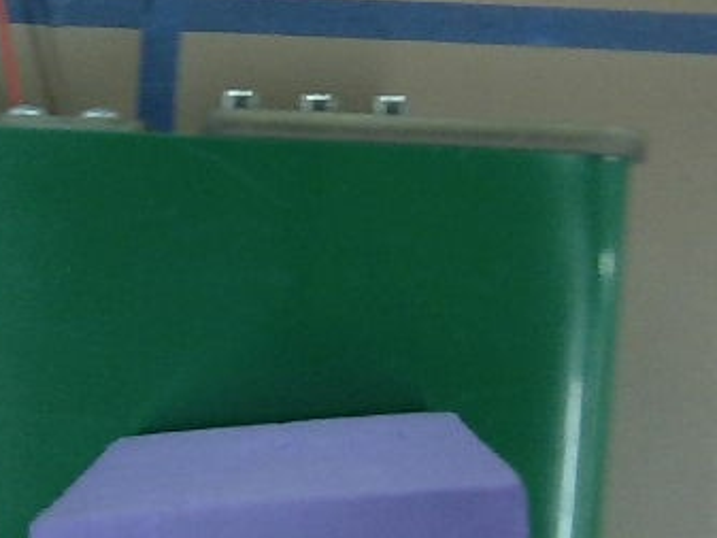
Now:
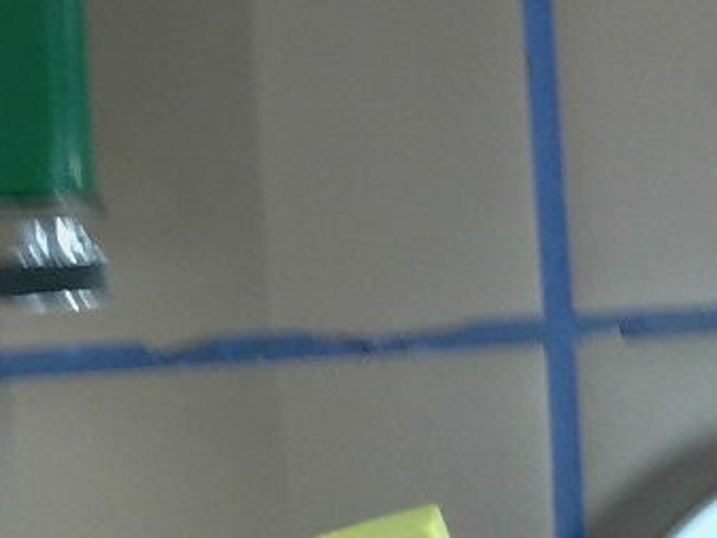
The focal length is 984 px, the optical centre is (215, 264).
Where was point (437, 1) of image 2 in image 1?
out of view
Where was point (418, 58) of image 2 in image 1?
out of view
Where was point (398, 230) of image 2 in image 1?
out of view
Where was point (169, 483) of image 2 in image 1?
out of view
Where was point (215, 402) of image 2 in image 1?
out of view
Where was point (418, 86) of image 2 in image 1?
out of view
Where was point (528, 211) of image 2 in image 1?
out of view
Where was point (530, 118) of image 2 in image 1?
out of view
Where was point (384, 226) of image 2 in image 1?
out of view
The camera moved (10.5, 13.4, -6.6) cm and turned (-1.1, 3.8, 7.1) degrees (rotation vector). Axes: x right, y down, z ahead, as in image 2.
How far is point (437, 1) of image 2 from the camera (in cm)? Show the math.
In image 1: out of view, so can't triangulate
Depth ≈ 31.9 cm
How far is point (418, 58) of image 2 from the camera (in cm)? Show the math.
In image 1: out of view, so can't triangulate
Depth ≈ 31.9 cm
